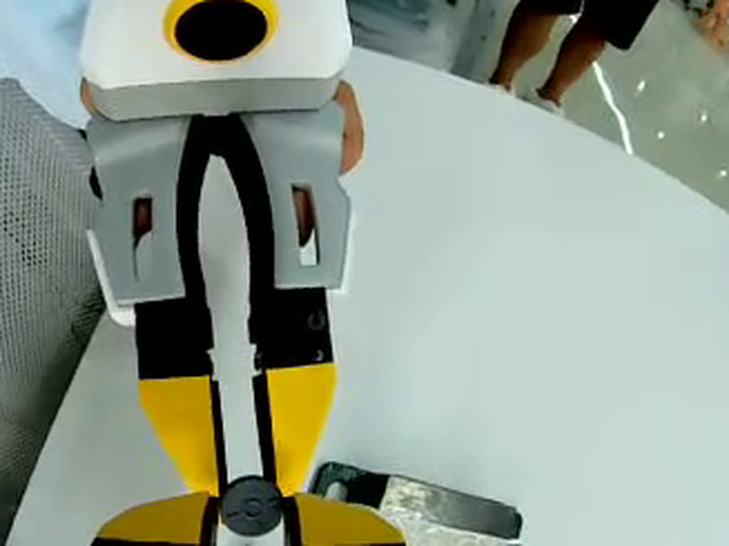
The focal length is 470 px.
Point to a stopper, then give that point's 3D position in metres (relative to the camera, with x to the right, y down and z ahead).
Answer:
(253, 504), at (-0.028, 0.064, 0.115)

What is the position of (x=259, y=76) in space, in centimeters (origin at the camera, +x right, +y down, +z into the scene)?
(-2.8, -5.6, 12.3)

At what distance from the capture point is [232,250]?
30.4cm

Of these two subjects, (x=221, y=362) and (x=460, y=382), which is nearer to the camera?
(x=221, y=362)

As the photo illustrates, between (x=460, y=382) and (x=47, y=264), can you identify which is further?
(x=460, y=382)

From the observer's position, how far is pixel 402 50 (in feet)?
3.49

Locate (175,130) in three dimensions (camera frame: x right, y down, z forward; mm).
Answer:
(-58, -45, 134)

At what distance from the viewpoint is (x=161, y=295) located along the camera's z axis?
125mm

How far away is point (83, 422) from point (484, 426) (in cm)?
24.8

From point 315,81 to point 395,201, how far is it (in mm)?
225

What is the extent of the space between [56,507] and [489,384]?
0.916 ft

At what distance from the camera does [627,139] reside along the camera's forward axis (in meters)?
1.80

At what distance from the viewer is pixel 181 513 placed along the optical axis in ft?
0.28

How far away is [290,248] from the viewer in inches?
5.56

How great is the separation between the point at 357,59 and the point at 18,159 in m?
0.33

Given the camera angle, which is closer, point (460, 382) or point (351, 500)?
point (351, 500)

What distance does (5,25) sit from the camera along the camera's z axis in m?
0.14

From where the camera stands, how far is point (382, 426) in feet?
0.90
